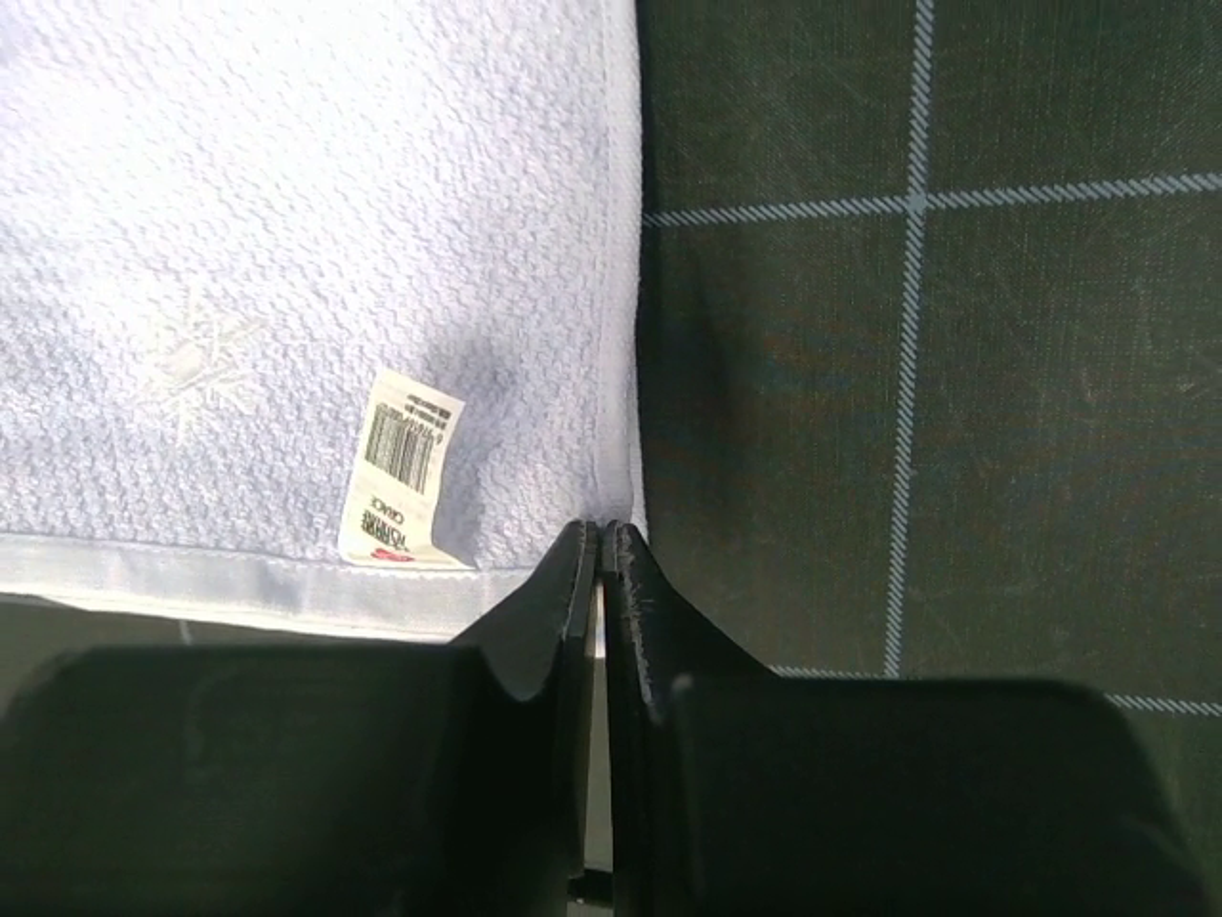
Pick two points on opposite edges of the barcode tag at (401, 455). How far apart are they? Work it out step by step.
True span ≈ 4.0 cm
Edges: (401, 375), (401, 568)
Apparent span = 568 − 375 = 193 px
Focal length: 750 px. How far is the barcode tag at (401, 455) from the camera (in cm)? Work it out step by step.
Distance = focal length × true span ÷ apparent span = 750 × 4.0 ÷ 193 = 15.5 cm
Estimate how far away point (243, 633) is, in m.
0.215
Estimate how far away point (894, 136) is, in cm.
14.5
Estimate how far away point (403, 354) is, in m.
0.178
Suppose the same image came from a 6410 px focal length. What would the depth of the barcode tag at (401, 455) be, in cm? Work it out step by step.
Distance = focal length × true span ÷ apparent span = 6410 × 4.0 ÷ 193 = 132.8 cm
